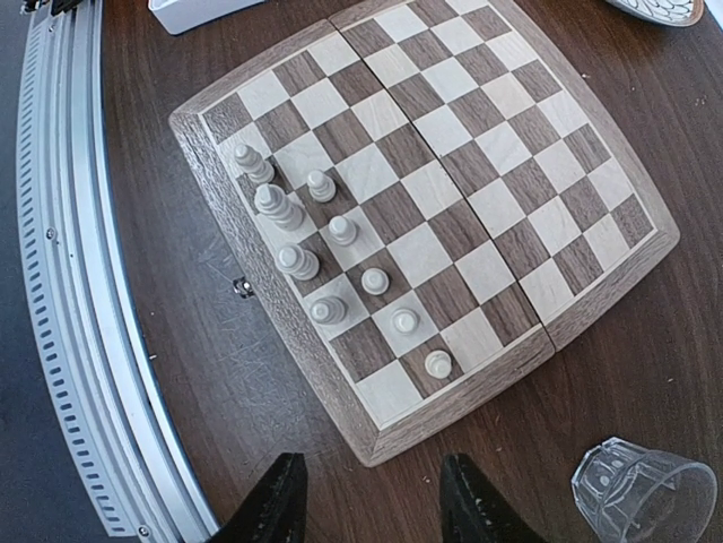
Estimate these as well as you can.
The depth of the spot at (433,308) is 227 mm.
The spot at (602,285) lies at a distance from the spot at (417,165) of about 147 mm.
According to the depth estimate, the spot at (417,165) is 235 mm from the camera.
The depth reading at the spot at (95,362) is 256 mm.
